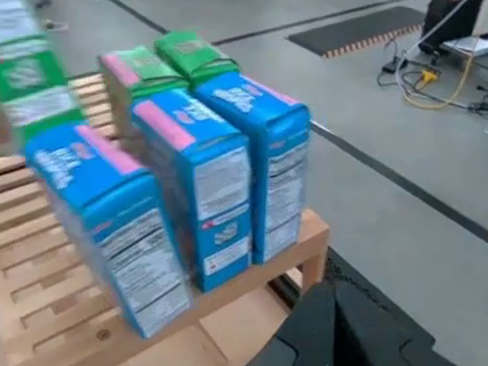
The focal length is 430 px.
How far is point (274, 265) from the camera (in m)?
0.352
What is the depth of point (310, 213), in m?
0.382
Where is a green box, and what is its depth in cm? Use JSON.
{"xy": [196, 59], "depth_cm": 31.7}
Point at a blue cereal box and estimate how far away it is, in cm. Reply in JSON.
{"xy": [102, 188], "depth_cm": 20.7}
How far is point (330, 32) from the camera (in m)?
3.607
